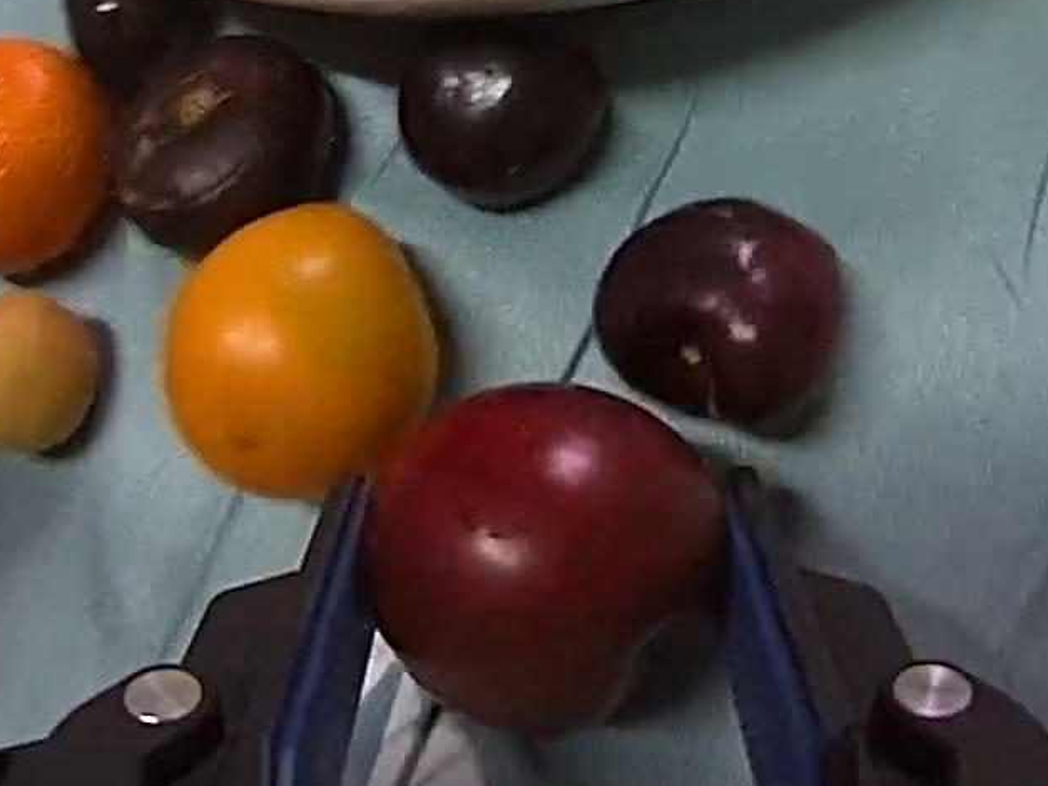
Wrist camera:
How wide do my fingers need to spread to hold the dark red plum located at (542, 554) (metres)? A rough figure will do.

0.03 m

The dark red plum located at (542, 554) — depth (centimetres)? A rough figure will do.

10 cm

